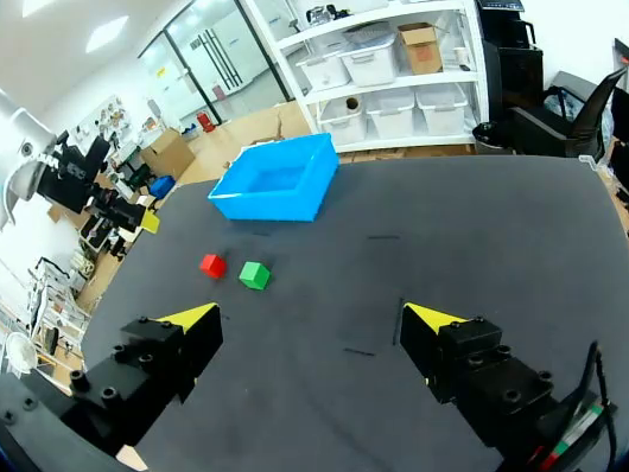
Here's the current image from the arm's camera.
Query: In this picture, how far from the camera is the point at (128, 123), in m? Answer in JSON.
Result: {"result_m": 3.43}
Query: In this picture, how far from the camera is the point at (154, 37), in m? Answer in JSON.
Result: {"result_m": 2.66}
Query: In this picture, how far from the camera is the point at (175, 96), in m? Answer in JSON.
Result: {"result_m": 3.61}
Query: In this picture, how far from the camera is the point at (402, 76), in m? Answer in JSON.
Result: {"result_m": 1.08}
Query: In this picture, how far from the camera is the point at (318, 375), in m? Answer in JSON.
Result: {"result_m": 0.25}
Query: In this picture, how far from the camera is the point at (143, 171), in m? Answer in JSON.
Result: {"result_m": 3.22}
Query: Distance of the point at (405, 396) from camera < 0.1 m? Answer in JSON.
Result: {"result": false}
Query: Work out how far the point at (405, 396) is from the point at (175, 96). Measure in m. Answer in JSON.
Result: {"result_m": 5.13}
